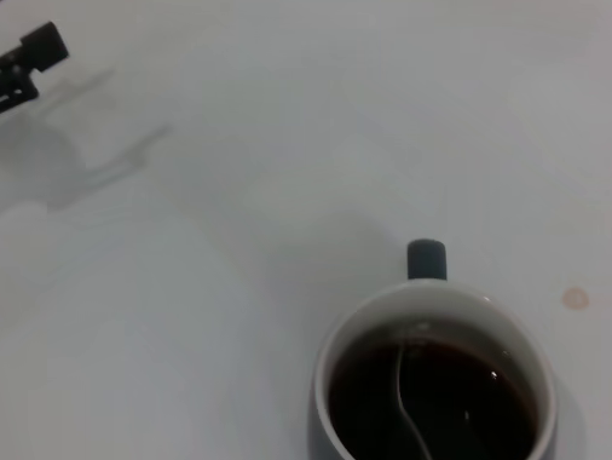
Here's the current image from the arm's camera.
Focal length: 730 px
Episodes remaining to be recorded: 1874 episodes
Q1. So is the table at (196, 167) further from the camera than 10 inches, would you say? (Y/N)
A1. Y

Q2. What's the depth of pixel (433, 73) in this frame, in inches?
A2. 17.6 inches

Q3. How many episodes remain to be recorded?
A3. There are 1874 episodes remaining to be recorded.

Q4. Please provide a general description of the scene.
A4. A mug with a pale rim and a dark handle, holding a dark liquid, stands on a plain, light-coloured surface. A black object is partly visible at the upper left edge, with grey shadows beside it. A small brownish spot appears on the surface to the right of the mug.

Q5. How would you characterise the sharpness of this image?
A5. Somewhat soft and slightly blurred.

